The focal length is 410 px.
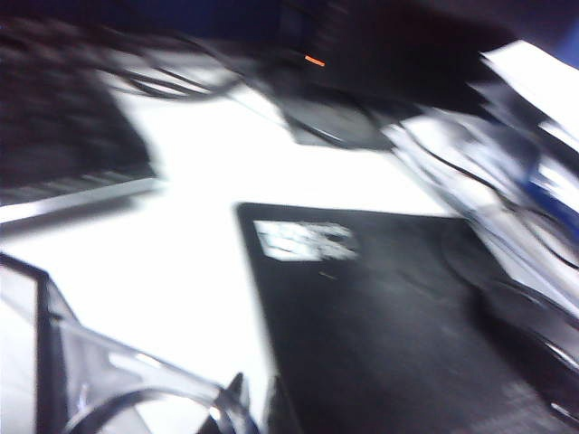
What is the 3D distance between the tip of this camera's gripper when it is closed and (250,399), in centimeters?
11.4

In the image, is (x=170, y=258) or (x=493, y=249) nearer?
(x=170, y=258)

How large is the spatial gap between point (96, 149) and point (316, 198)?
17.3 centimetres

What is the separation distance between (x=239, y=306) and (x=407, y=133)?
307 millimetres

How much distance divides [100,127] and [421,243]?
0.833ft

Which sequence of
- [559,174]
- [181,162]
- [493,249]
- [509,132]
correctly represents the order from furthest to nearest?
[509,132] → [493,249] → [559,174] → [181,162]

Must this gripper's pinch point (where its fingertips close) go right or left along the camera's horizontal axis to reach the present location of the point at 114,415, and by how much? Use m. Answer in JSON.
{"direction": "left", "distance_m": 0.063}

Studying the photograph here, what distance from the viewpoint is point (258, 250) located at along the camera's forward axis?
0.878 ft

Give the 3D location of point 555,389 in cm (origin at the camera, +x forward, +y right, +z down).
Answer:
(27.0, 16.9, 11.2)

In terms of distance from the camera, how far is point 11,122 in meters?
0.198

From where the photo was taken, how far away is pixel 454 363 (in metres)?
0.264

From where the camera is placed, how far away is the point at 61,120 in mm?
210

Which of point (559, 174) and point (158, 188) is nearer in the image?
point (158, 188)

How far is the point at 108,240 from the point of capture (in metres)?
0.229

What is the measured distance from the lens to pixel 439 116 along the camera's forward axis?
50.3cm

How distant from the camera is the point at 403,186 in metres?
0.407

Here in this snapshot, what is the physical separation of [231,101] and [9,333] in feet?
0.931

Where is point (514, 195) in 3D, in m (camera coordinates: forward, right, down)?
(0.388, 0.204, -0.021)

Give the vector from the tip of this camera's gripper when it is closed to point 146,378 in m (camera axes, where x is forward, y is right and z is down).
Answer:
(0.081, -0.055, 0.031)

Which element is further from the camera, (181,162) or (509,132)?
(509,132)

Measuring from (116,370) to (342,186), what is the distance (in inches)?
9.48

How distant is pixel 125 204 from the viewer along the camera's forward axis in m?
0.253

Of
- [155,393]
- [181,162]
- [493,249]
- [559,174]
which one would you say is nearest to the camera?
[155,393]

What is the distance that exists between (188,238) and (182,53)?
0.782 ft

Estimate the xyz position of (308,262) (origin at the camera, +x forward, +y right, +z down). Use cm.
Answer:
(27.7, 0.7, 3.0)

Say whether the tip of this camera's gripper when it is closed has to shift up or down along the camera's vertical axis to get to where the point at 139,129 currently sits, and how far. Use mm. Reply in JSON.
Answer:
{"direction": "up", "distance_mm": 87}

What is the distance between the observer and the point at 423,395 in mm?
237
